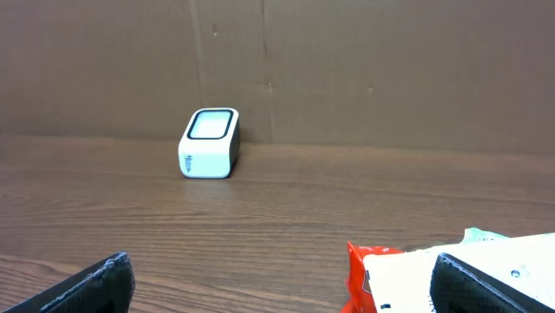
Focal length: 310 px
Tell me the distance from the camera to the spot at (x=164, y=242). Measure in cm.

38.8 cm

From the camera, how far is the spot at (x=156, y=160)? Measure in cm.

61.1 cm

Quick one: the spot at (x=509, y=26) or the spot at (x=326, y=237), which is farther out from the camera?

the spot at (x=509, y=26)

